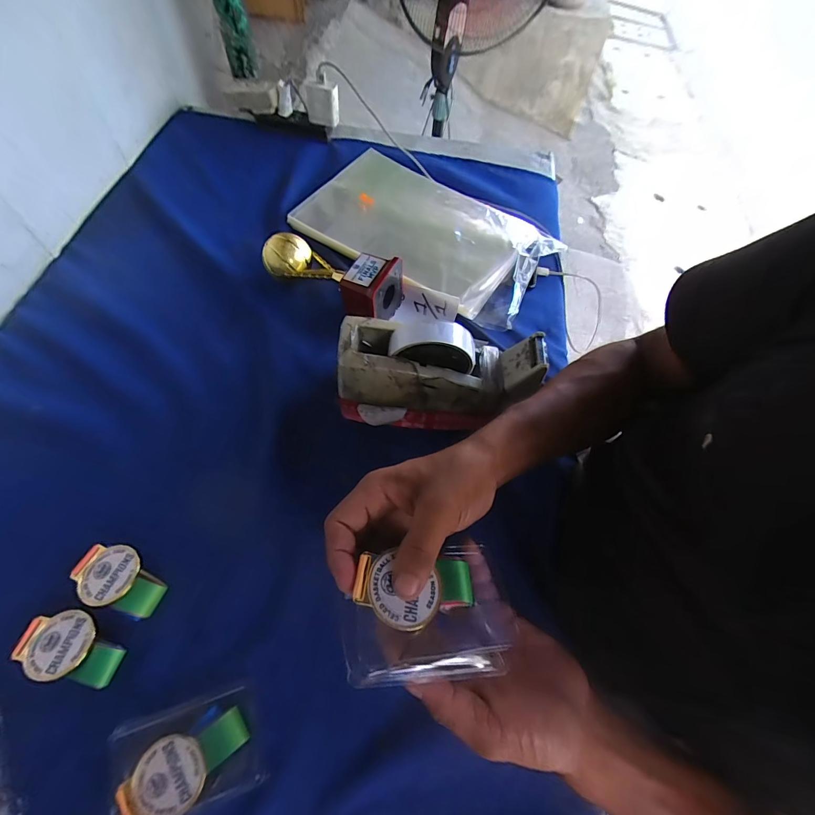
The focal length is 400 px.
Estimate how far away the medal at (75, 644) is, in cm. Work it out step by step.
Edge pixels: (11, 653), (125, 653)
Physical span: about 9.4 cm
Span in the image = 125 - 11 = 114 px
Distance = focal length * physical span / span in the image = 400 * 9.4 / 114 = 33.0 cm
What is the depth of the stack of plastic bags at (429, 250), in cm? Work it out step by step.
Edge pixels: (309, 195), (521, 303)
Physical span: about 34.7 cm
Span in the image = sqrt((521 - 309)^2 + (303 - 195)^2) = 238 px
Distance = focal length * physical span / span in the image = 400 * 34.7 / 238 = 58.3 cm
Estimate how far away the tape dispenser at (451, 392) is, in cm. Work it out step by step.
Edge pixels: (337, 366), (543, 383)
Physical span: about 21.1 cm
Span in the image = sqrt((543 - 337)^2 + (383 - 366)^2) = 207 px
Distance = focal length * physical span / span in the image = 400 * 21.1 / 207 = 40.8 cm
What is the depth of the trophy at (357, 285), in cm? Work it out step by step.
Edge pixels: (262, 260), (404, 295)
Physical span: about 18.5 cm
Span in the image = sqrt((404 - 262)^2 + (295 - 260)^2) = 146 px
Distance = focal length * physical span / span in the image = 400 * 18.5 / 146 = 50.7 cm
